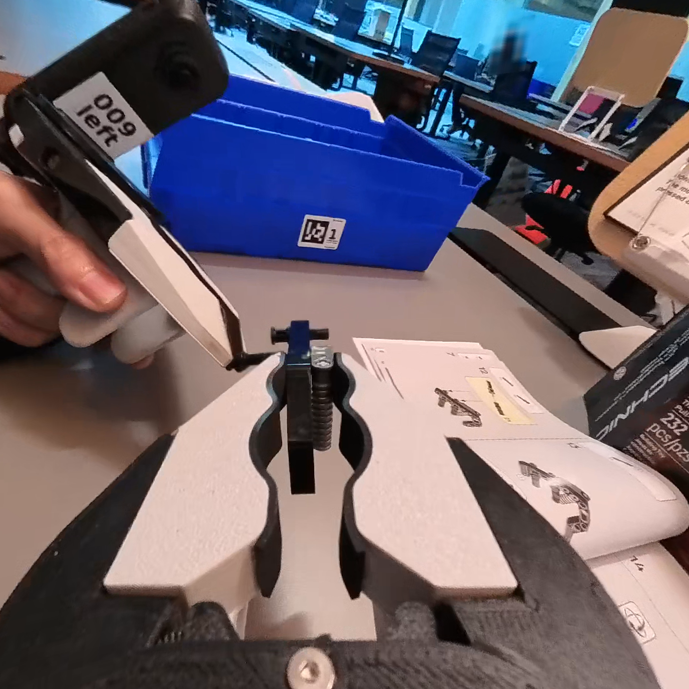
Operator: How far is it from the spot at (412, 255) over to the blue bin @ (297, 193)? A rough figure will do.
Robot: 145 mm.
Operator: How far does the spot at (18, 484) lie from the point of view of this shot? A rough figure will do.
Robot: 154 mm.
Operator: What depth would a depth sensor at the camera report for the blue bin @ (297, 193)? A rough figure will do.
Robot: 347 mm.
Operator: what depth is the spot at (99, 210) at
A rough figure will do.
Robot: 152 mm.
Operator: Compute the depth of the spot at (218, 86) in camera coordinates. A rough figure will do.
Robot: 224 mm.
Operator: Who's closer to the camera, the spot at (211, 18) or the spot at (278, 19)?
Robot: The spot at (278, 19).
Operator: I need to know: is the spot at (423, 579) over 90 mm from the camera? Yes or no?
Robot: No.
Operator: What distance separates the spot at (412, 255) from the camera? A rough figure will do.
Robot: 439 mm.
